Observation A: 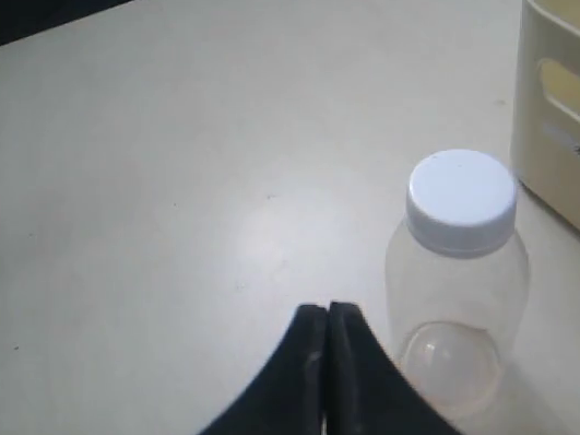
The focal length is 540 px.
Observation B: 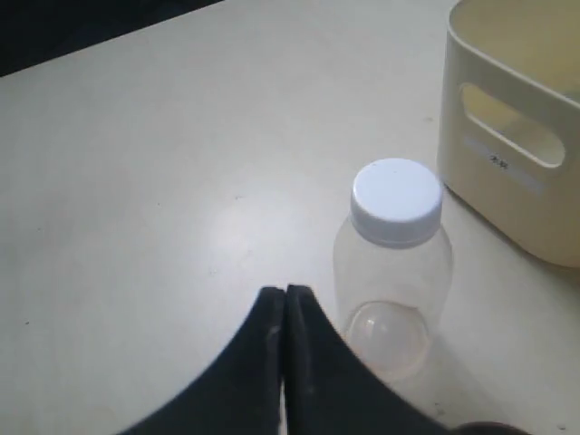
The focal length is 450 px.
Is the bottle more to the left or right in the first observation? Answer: right
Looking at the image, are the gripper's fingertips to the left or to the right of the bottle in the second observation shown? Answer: left
